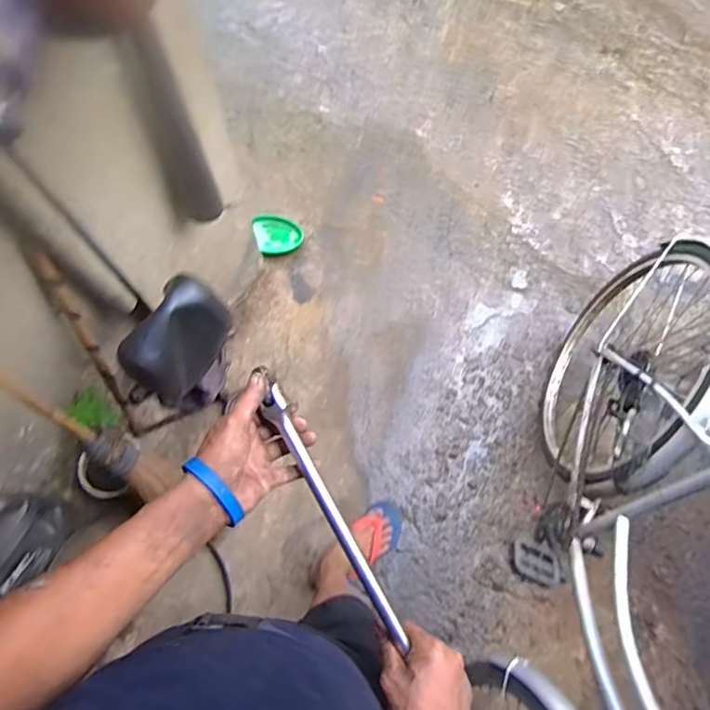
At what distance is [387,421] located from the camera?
147.7 centimetres

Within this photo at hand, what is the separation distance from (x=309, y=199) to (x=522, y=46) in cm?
95.2

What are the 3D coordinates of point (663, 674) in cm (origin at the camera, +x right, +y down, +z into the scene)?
(71.7, 74.3, 130.4)

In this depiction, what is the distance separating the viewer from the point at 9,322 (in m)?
0.93

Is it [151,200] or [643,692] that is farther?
[151,200]

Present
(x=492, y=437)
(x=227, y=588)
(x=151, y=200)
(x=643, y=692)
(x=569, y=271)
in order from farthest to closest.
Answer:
1. (x=569, y=271)
2. (x=492, y=437)
3. (x=227, y=588)
4. (x=151, y=200)
5. (x=643, y=692)

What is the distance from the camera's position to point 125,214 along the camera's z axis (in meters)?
0.96

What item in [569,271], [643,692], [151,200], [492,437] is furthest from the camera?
[569,271]

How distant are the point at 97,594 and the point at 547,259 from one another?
4.984 ft

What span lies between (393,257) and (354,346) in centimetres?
30.1

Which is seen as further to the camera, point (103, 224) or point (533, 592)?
point (533, 592)

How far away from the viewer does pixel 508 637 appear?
134.0cm

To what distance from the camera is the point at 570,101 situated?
1.83 metres

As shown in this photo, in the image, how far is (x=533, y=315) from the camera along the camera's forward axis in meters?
1.58

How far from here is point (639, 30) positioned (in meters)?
1.92

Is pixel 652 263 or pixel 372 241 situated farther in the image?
pixel 372 241

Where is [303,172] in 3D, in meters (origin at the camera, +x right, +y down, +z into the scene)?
(-0.159, -0.565, 1.733)

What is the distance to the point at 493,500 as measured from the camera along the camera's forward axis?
141.7cm

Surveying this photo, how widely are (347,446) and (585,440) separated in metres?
0.58

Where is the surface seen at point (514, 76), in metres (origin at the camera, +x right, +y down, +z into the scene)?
(0.533, -0.931, 1.875)

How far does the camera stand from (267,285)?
1.58m

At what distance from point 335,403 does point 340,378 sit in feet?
0.23

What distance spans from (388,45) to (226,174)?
112.5 cm
